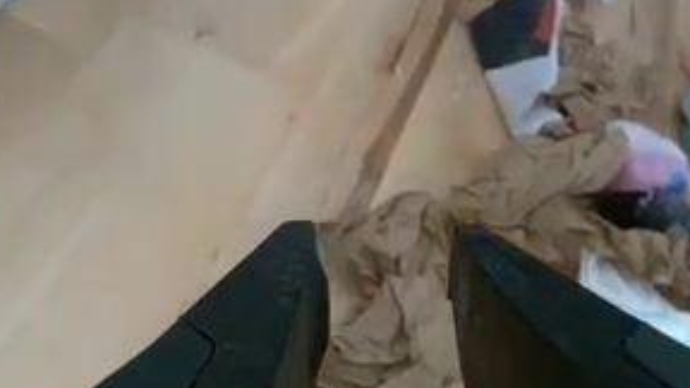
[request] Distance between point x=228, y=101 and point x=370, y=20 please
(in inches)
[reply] In the real scene, point x=228, y=101 and point x=370, y=20 are separated by 4.0 in, point to point.
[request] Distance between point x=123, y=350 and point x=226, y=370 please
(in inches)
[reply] In the real scene, point x=123, y=350 and point x=226, y=370 are separated by 8.2 in, point to point.
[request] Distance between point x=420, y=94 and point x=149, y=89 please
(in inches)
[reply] In the real scene, point x=420, y=94 and point x=149, y=89 are separated by 5.2 in, point to point.
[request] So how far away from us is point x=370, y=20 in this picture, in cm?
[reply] From where the picture was taken, point x=370, y=20 is about 39.4 cm away.
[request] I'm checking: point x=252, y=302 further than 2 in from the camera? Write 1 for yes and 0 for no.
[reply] 1
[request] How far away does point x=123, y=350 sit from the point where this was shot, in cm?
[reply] Point x=123, y=350 appears at a camera distance of 25.9 cm.
